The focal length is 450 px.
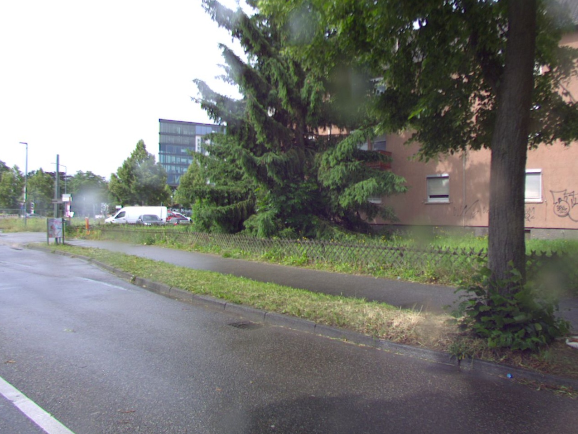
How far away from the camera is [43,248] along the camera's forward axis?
68.1 ft

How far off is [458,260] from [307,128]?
41.9 ft

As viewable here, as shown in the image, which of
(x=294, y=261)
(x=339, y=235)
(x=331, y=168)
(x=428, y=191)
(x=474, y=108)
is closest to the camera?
(x=474, y=108)

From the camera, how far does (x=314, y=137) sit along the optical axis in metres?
20.6

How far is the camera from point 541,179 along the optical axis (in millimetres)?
19503

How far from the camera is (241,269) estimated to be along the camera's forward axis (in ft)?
40.3

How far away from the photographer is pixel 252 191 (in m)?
18.8

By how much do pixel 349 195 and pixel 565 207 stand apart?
988 cm

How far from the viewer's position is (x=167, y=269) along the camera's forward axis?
1238cm

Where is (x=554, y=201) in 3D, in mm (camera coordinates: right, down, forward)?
(11469, -639, 19049)

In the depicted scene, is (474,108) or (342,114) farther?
(342,114)

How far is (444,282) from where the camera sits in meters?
9.02

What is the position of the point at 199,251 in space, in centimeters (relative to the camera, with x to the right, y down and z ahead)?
(-331, 125, 1693)

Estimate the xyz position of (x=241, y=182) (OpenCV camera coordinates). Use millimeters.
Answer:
(-2051, -1463, 19632)

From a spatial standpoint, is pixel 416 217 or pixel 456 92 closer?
pixel 456 92

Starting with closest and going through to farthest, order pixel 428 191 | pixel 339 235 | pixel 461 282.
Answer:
pixel 461 282 → pixel 339 235 → pixel 428 191

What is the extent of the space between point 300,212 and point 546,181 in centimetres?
1086

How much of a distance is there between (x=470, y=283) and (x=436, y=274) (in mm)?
732

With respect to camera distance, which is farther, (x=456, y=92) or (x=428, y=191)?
(x=428, y=191)

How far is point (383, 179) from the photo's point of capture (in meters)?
18.9

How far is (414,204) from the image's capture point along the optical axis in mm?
23572

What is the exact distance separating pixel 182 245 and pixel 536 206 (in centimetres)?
1537

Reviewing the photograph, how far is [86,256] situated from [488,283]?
45.1ft
